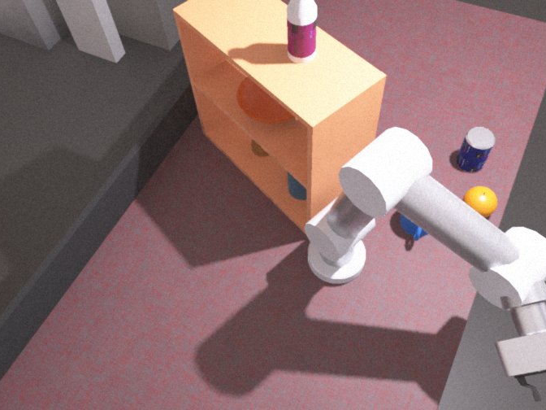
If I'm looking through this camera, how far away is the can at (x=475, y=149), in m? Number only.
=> 1.38
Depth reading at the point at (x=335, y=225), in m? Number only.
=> 1.12
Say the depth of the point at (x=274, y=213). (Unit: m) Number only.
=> 1.43
